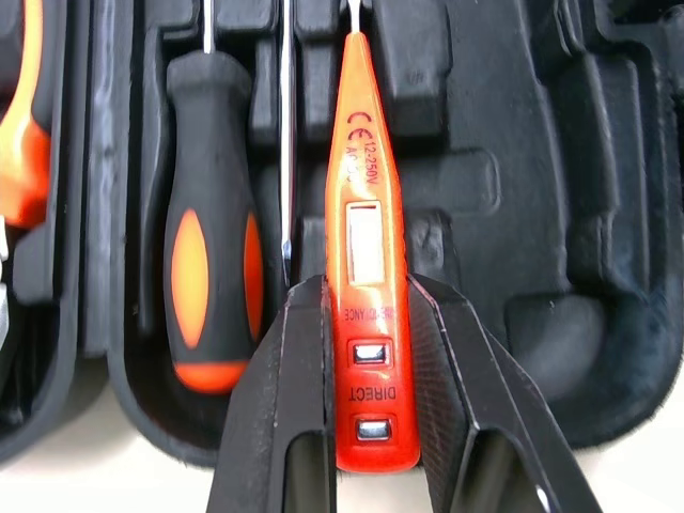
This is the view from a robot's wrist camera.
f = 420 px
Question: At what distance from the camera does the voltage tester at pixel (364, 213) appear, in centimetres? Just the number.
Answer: 9.5

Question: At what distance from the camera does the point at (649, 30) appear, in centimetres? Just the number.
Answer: 10.6

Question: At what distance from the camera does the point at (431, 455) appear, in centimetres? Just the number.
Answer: 7.2

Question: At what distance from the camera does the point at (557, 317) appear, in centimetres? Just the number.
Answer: 11.5

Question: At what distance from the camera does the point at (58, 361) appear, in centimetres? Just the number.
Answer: 10.7

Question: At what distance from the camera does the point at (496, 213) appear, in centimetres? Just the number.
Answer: 12.0

